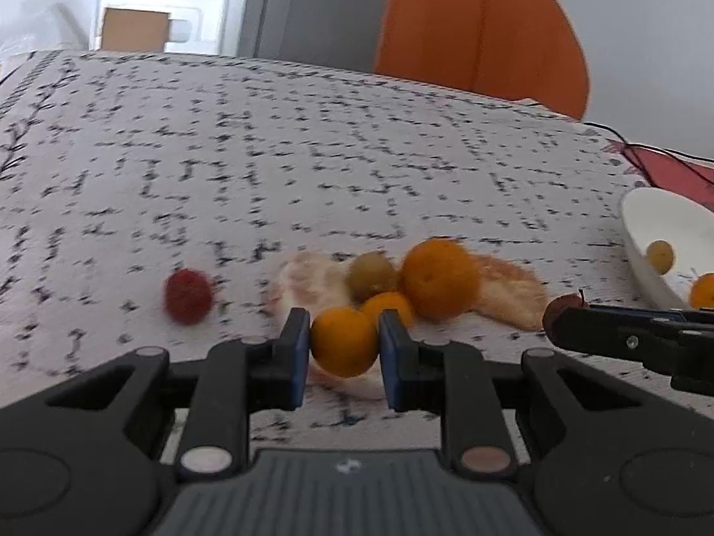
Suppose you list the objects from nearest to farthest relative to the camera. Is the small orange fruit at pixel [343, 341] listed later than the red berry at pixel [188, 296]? No
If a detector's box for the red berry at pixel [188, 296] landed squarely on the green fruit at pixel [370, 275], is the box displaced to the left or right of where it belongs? Right
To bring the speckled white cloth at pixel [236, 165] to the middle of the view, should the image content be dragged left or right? Right
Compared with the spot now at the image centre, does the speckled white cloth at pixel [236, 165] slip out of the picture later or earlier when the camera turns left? Later
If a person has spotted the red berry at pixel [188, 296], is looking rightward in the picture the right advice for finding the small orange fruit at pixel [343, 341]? Yes
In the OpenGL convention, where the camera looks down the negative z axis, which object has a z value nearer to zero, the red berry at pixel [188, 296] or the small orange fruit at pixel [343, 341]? The small orange fruit
